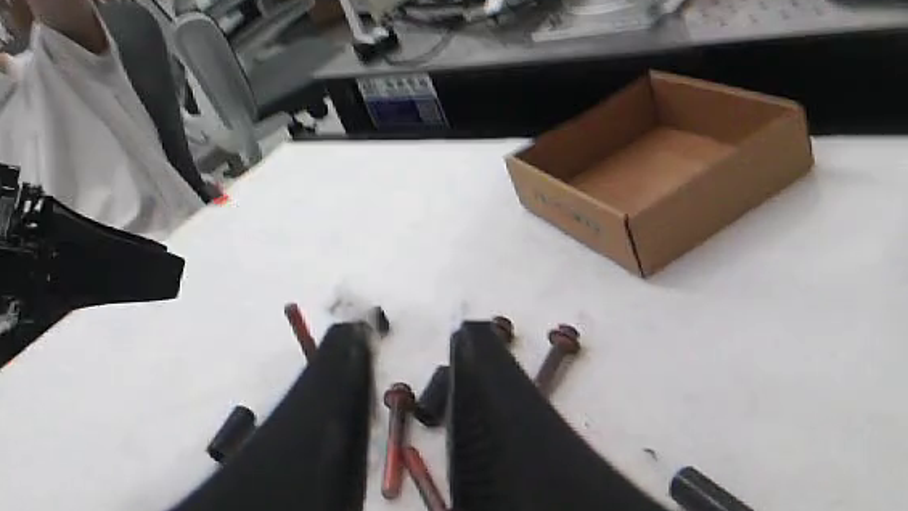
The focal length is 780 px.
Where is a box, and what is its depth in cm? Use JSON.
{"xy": [662, 167], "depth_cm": 61.2}
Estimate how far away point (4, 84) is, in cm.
39.2
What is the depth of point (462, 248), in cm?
62.4
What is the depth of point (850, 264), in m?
0.455
